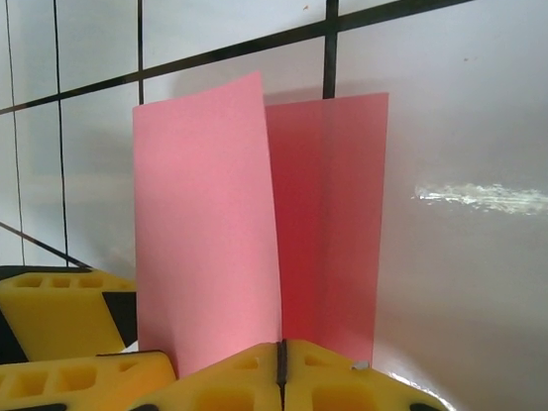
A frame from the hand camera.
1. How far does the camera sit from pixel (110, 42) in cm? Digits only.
18.8
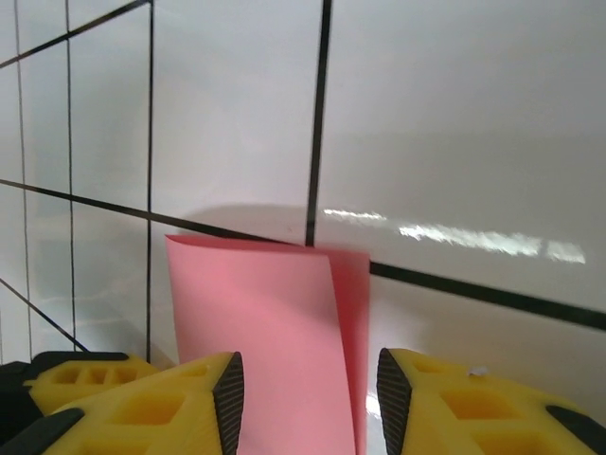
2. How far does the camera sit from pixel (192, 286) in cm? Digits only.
15.1
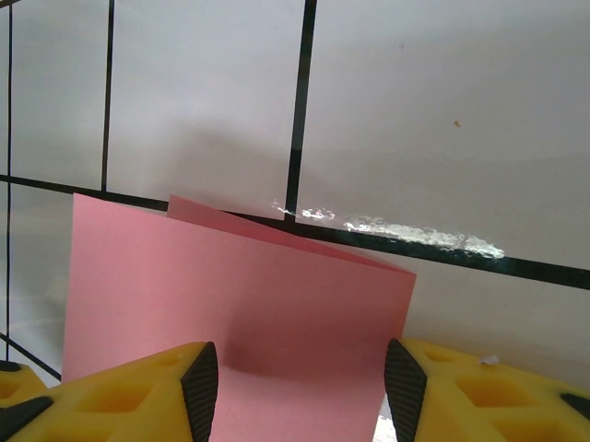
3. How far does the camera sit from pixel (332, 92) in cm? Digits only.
10.0
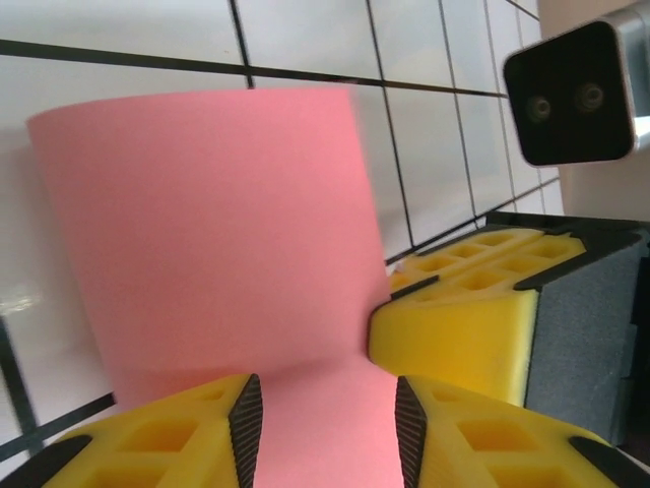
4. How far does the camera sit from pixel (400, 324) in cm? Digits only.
9.8
